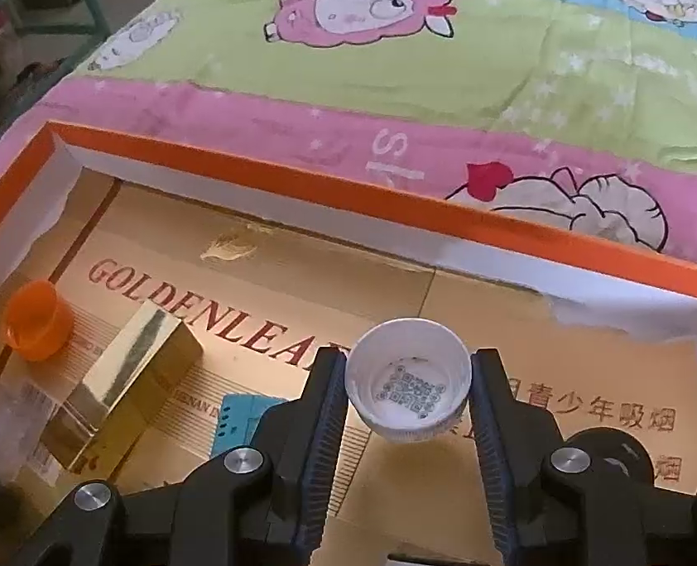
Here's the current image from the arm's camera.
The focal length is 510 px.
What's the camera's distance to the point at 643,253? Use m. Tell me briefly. The depth at the point at 643,253 is 0.123 meters.
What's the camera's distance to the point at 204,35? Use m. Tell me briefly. The depth at the point at 204,35 is 0.282 meters.
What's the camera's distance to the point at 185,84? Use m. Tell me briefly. The depth at the point at 185,84 is 0.254 meters.
